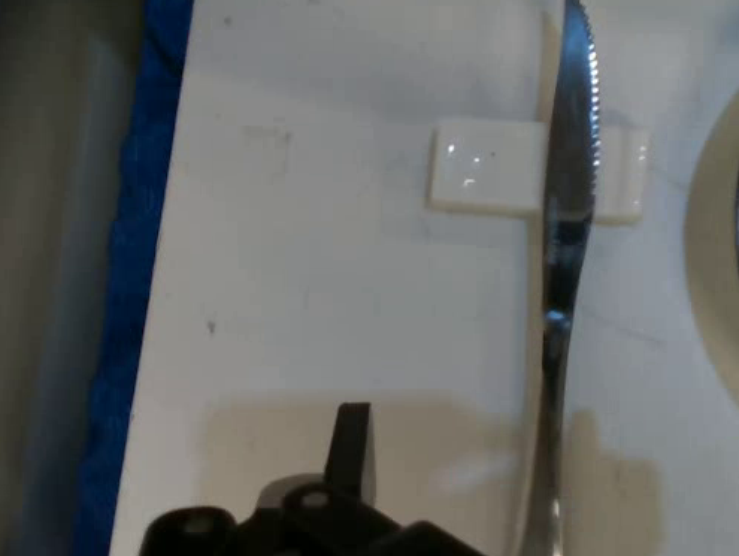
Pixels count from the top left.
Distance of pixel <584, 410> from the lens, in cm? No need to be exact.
32
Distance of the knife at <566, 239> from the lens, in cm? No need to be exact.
31
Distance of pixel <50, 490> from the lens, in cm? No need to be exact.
68
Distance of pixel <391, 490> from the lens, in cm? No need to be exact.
33
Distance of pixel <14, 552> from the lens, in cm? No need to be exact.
67
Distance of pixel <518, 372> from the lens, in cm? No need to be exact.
32
